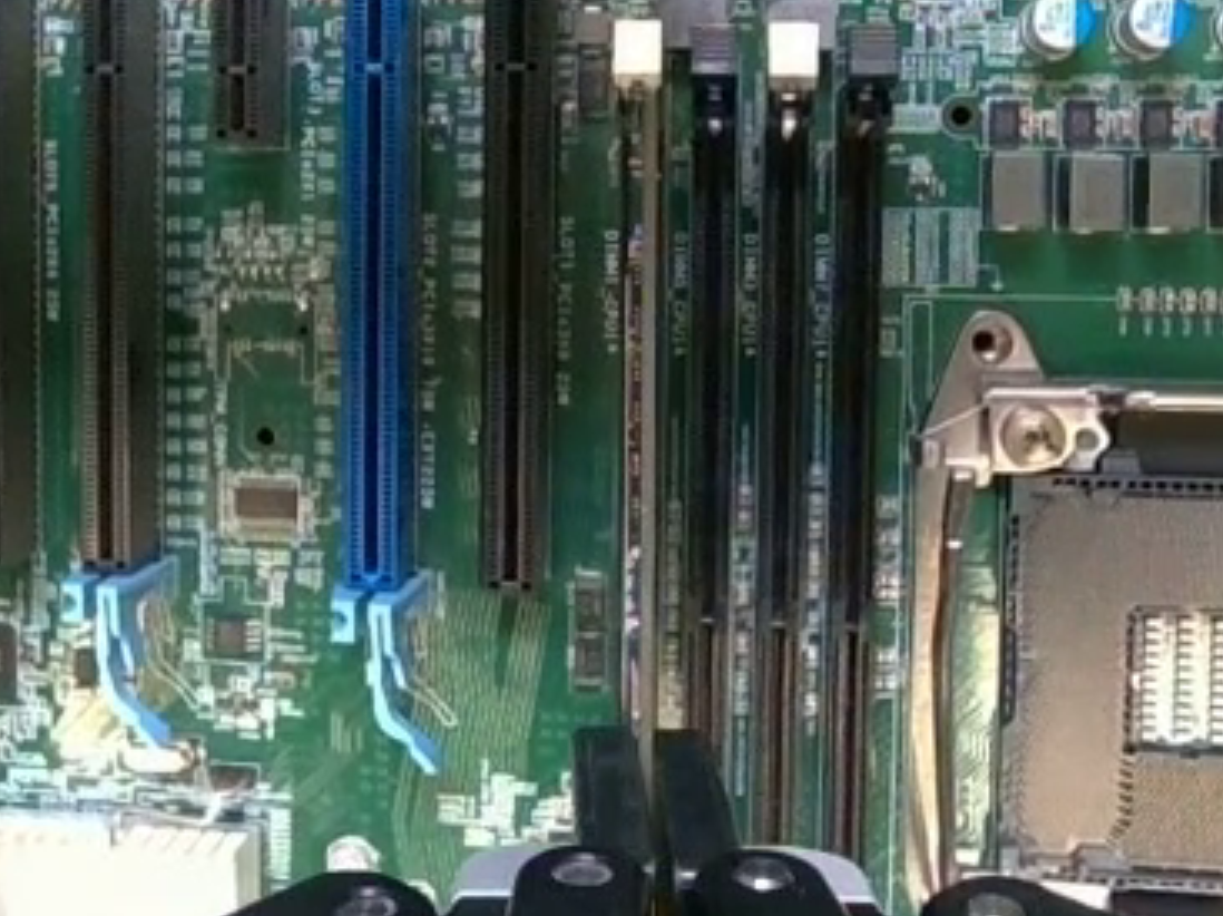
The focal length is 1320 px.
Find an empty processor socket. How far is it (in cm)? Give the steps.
Location: (1191, 630)
Edges: (1182, 880), (1201, 483)
Span in the image = sqrt((1201 - 1182)**2 + (880 - 483)**2) = 397 px
Physical span ~ 5.7 cm
Depth = focal length * physical span / span in the image = 1320 * 5.7 / 397 = 19.0 cm
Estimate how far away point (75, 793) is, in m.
0.209
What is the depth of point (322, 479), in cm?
20.2
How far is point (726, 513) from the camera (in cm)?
19.0
